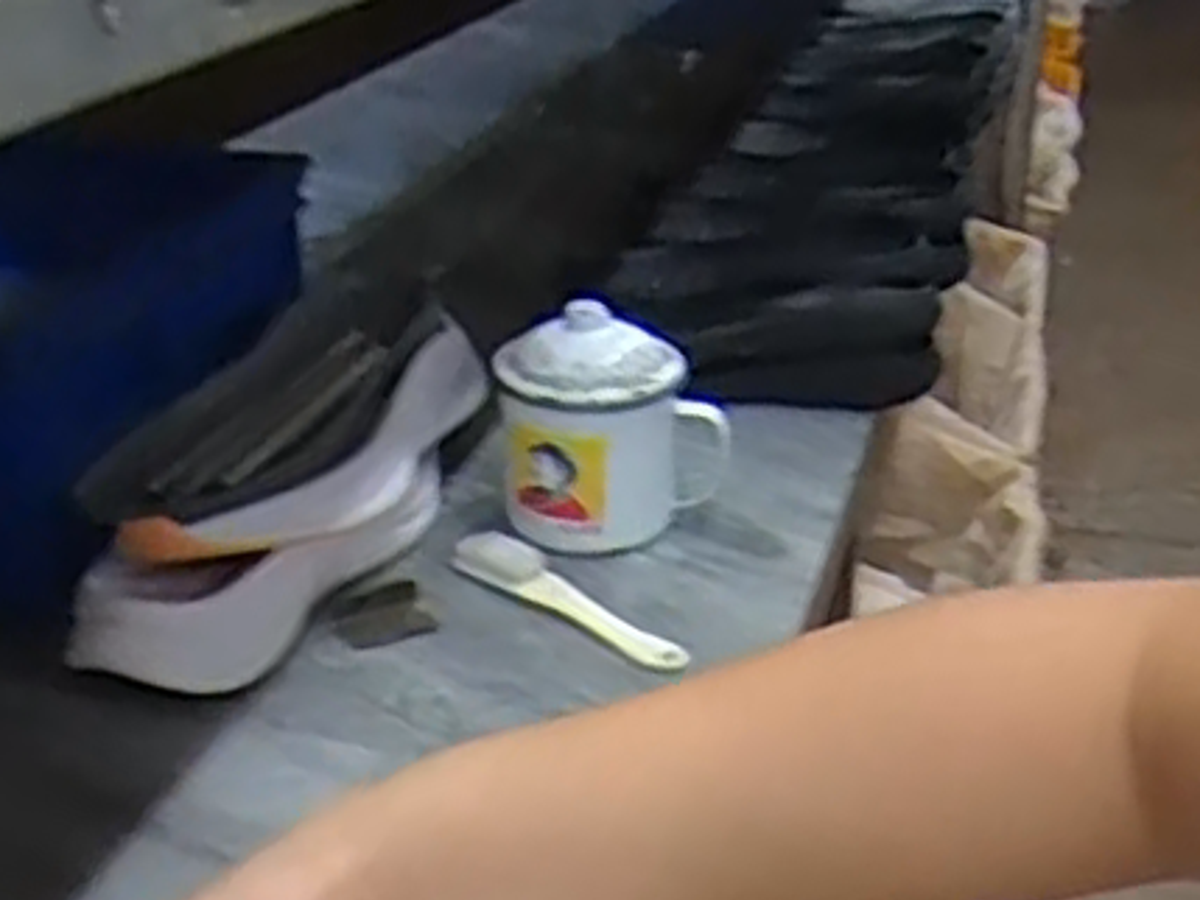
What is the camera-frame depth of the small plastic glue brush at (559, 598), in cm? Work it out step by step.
Edge pixels: (457, 541), (690, 661)
True span across the view ≈ 13.9 cm
Span in the image = √((690 - 457)² + (661 - 541)²) = 262 px
Focal length ≈ 1590 px
Distance from the camera = focal length · true span / span in the image = 1590 · 13.9 / 262 = 84.4 cm
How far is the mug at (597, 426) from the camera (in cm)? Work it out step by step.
Edge pixels: (594, 299), (594, 555)
True span across the view ≈ 14.9 cm
Span in the image = 555 - 299 = 256 px
Distance from the camera = focal length · true span / span in the image = 1590 · 14.9 / 256 = 92.5 cm
